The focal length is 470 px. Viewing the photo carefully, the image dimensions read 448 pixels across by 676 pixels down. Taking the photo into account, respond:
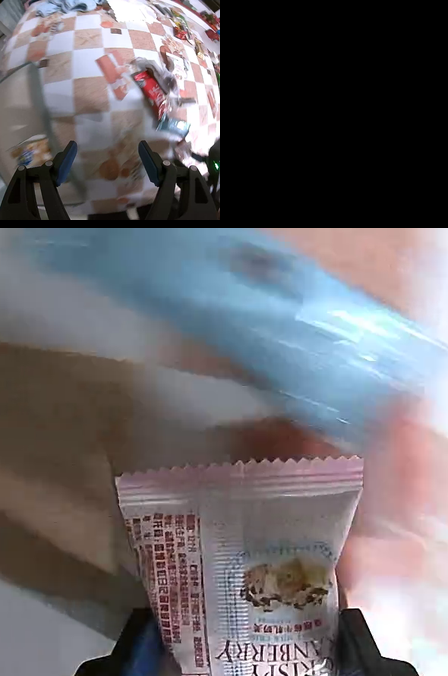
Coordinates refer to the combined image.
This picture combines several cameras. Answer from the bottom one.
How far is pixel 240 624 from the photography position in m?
0.099

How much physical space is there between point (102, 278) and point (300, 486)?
7.2cm

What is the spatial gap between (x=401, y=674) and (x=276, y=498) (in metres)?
0.044

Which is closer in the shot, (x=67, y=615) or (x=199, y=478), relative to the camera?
(x=199, y=478)

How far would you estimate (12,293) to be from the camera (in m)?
0.114

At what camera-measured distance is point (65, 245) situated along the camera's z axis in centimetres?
11.1

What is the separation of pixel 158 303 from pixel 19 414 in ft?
0.154

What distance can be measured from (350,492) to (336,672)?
0.047 meters

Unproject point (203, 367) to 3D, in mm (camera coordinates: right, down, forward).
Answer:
(-5, -21, 114)

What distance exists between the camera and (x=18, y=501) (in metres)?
0.120

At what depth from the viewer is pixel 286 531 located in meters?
0.094

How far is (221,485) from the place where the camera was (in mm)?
92

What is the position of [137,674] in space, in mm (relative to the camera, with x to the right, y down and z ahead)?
(-19, 46, 89)

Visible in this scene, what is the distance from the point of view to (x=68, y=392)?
4.62 inches

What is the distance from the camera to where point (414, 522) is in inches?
4.46

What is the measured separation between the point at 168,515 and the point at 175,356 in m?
0.042

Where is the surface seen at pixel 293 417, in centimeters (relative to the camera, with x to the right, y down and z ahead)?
(1.7, -0.9, 11.3)

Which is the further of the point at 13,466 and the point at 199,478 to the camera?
the point at 13,466

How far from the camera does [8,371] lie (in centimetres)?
11.7
